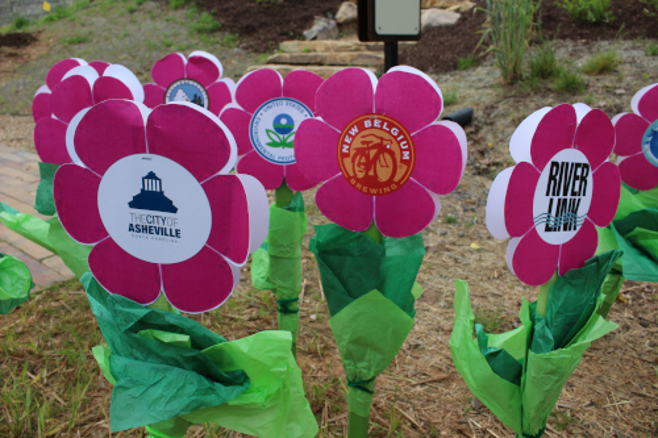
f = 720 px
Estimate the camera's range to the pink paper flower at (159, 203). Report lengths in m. The pink paper flower at (159, 203) sits about 1.082m away.
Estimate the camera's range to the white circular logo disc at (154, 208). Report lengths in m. The white circular logo disc at (154, 208) sits about 1.084m away.
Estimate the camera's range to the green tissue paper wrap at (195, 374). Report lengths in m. The green tissue paper wrap at (195, 374) sits about 1.075m away.
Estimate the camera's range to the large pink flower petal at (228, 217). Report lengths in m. The large pink flower petal at (228, 217) sits about 1.072m away.
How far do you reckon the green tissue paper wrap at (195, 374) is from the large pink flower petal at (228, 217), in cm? Approximately 23.9cm.
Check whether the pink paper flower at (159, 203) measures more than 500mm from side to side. no
